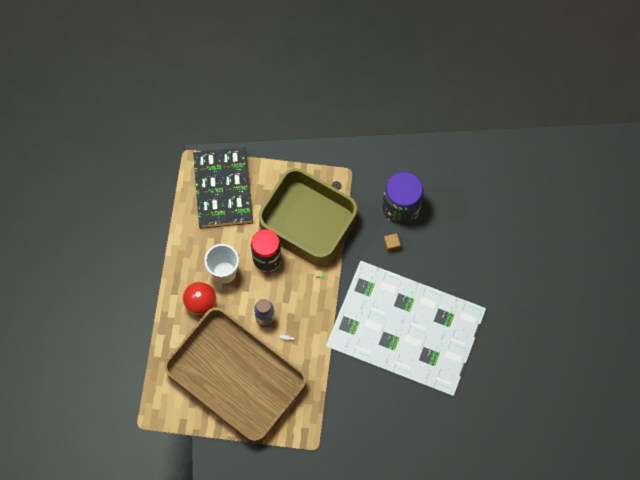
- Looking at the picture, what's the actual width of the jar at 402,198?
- About 0.3 feet.
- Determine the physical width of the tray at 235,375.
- About 0.6 feet.
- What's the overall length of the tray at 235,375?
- About 0.9 feet.
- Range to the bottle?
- About 9.1 feet.
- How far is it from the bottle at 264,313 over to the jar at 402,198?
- About 1.3 feet.
